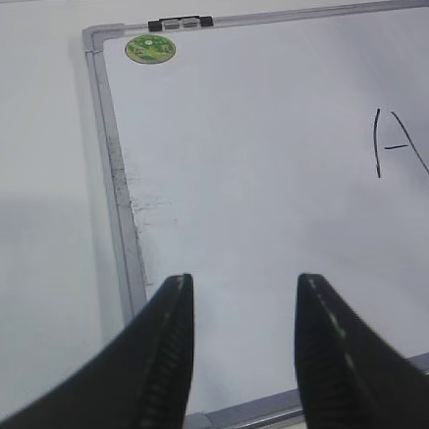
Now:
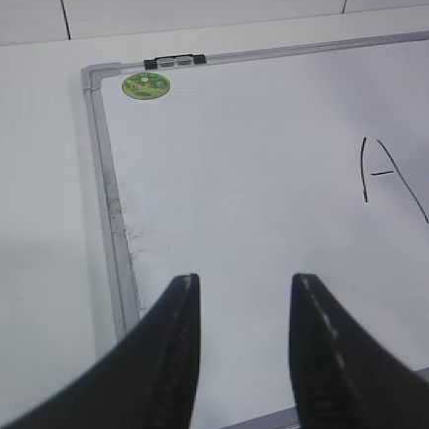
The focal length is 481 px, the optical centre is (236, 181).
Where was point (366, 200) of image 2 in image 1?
[379, 176]
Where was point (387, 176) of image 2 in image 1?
[401, 150]
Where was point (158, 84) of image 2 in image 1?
[163, 48]
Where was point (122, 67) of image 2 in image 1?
[125, 28]
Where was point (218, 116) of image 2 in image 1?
[226, 83]
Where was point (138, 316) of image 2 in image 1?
[145, 294]
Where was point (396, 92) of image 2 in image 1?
[411, 61]
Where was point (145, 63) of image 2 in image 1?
[149, 24]
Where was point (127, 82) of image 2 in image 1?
[130, 45]
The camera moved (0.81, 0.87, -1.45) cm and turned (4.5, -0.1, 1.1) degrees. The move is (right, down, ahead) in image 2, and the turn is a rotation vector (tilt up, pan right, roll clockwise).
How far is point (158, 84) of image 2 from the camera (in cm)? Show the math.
Same point in image 1: (163, 48)
Lens distortion: small
Corrected for the turn = (163, 48) rotated by (-4.5, 0.1, -1.1) degrees = (163, 89)
Disparity in x = 163 − 158 = 5 px, too small to triangulate
Depth by eye ≈ 57.6 cm
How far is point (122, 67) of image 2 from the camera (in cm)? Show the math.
Same point in image 1: (125, 28)
Lens distortion: small
Corrected for the turn = (125, 28) rotated by (-4.5, 0.1, -1.1) degrees = (126, 71)
Disparity in x = 126 − 122 = 4 px, too small to triangulate
Depth by eye ≈ 59.3 cm
